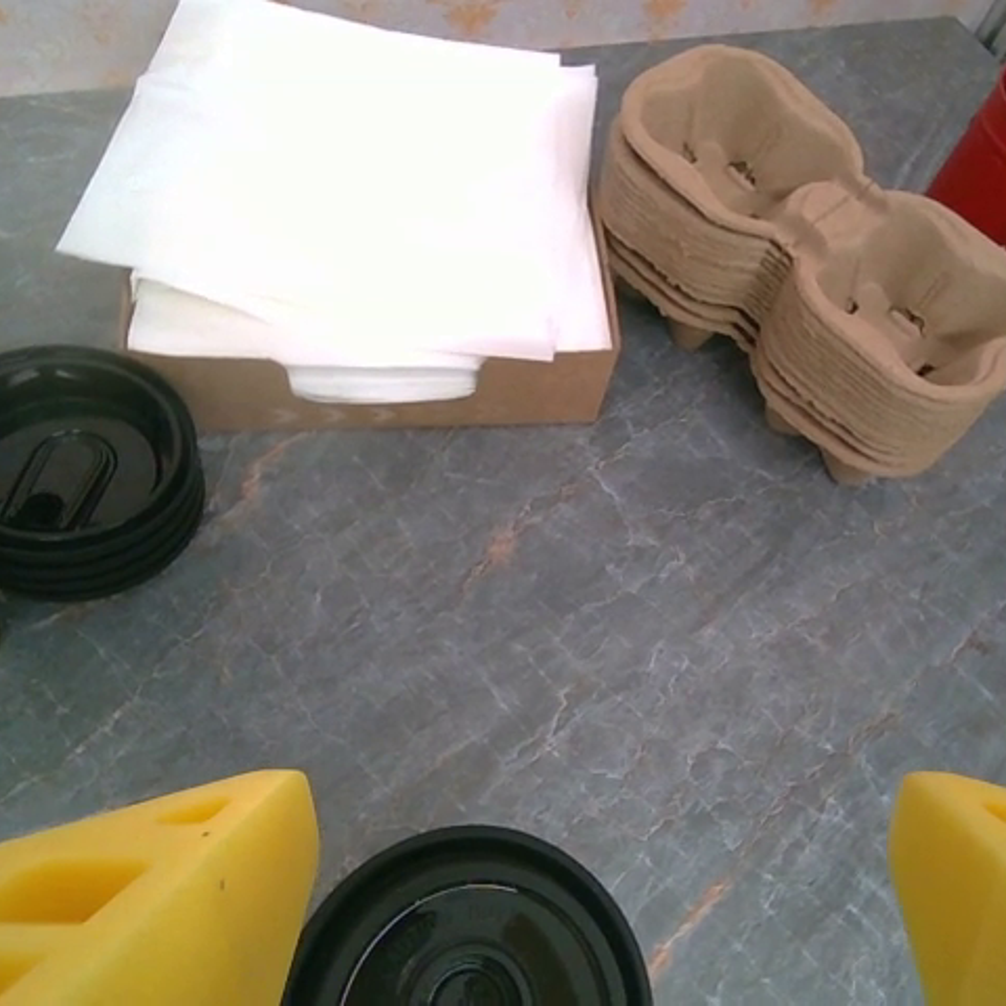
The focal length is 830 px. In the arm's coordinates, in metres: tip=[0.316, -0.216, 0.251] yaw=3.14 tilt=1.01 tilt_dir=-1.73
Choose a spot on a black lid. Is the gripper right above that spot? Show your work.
Black lid: at (464, 916)
Spot straight below the gripper: (485, 905)
Error right in the image ≈ -0.005 m
Error up in the image ≈ -0.003 m
Image right, in the arm's axes = (cos(yaw), sin(yaw)) = (cos(3.14), sin(3.14)) = (-1.000, 0.002)
Image up, in the arm's axes = (-sin(yaw), cos(yaw)) = (-0.002, -1.000)
Move = error right · image right + error up · image up = -0.005 · (-1.000, 0.002) + (-0.003) · (-0.002, -1.000) = (0.005, 0.003) m
Goal = tip + move = (0.316, -0.216) + (0.005, 0.003) = (0.321, -0.213) m
Distance to move = √(0.005² + 0.003²) = 0.006 m
Lined up (within 0.02 m)? 0.006 < 0.02, so yes
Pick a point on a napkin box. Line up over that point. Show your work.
Napkin box: at (231, 397)
Spot straight below the gripper: (485, 905)
Error right in the image ≈ -0.111 m
Error up in the image ≈ 0.201 m
Image right, in the arm's axes = (cos(yaw), sin(yaw)) = (cos(3.14), sin(3.14)) = (-1.000, 0.002)
Image up, in the arm's axes = (-sin(yaw), cos(yaw)) = (-0.002, -1.000)
Move = error right · image right + error up · image up = -0.111 · (-1.000, 0.002) + 0.201 · (-0.002, -1.000) = (0.111, -0.201) m
Goal = tip + move = (0.316, -0.216) + (0.111, -0.201) = (0.427, -0.417) m
Distance to move = √(0.111² + (-0.201)²) = 0.230 m
Already lined up (within 0.02 m)? 0.230 ≥ 0.02, so no
